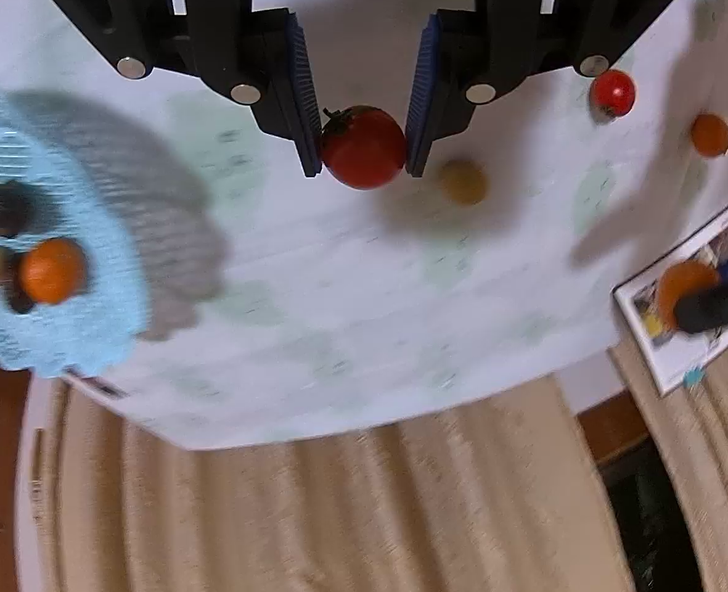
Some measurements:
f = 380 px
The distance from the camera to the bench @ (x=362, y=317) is 11.7 inches.
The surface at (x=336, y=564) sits 21.2 inches from the camera.
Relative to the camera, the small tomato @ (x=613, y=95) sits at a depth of 6.0 inches.
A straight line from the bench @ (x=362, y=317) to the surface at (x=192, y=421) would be 10.6 inches long.
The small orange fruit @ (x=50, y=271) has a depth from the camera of 6.2 inches.
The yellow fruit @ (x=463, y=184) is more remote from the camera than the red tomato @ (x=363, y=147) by 3.4 inches.
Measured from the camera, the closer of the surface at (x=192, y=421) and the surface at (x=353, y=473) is the surface at (x=192, y=421).
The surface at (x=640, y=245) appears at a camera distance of 12.3 inches.
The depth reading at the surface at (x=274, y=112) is 3.2 inches.
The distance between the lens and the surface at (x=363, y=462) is 23.2 inches.
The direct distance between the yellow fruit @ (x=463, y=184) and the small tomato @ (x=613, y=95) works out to 4.1 inches.
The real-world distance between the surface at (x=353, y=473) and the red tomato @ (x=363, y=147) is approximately 27.2 inches.
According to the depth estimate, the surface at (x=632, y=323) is 13.9 inches from the camera.
